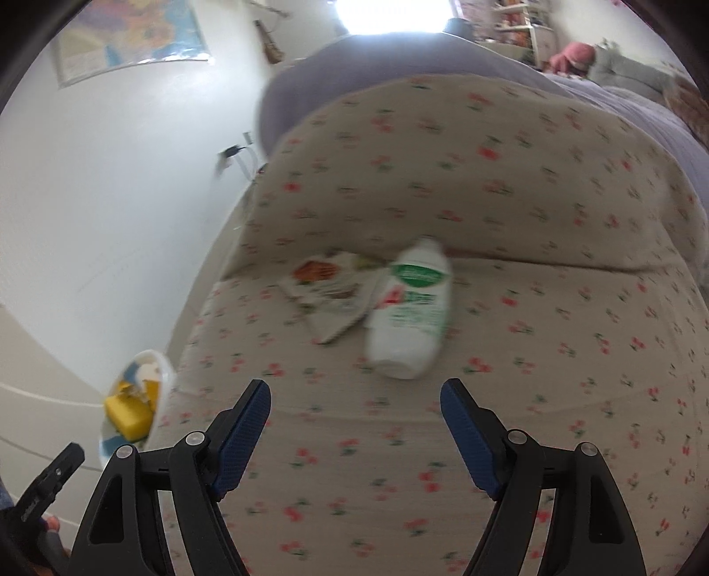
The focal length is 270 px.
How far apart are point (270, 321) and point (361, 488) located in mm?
165

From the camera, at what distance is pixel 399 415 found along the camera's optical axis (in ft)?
0.539

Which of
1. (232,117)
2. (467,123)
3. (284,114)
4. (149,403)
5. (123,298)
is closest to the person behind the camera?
(467,123)

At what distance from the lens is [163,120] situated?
0.613 meters

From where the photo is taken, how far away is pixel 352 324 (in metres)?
0.218

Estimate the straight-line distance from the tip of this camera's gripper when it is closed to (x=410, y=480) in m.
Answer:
0.070

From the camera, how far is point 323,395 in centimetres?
18.6

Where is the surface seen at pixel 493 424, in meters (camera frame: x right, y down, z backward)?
(0.044, 0.036, -0.074)

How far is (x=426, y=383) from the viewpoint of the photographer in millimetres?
173

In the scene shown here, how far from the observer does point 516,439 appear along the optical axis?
0.215 ft

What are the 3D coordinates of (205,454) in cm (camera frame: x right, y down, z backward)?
(-4.4, 4.1, -6.3)

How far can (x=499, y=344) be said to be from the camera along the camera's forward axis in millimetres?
175

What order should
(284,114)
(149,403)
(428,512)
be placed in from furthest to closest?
(149,403) > (284,114) > (428,512)

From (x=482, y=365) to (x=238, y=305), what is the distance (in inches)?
9.30

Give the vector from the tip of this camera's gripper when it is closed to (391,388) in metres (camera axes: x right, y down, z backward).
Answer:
(0.022, 0.015, -0.048)

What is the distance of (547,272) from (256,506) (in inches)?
11.31

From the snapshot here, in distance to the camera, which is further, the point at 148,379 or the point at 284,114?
the point at 148,379

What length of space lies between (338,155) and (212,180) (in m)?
1.067

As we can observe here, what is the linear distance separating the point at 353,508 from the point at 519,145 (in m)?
0.261

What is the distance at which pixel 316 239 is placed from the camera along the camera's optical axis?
249 mm

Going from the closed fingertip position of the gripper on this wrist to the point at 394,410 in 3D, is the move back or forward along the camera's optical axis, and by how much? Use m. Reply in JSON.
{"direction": "forward", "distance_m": 0.038}

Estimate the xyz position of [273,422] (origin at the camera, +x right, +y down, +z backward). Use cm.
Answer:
(-6.1, 8.0, -18.1)

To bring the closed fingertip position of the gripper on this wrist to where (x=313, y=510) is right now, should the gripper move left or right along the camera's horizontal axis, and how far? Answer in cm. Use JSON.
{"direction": "left", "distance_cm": 2.8}

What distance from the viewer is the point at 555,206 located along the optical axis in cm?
15.6

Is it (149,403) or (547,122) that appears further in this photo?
(149,403)

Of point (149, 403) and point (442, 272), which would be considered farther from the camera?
point (149, 403)

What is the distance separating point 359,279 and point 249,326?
113mm
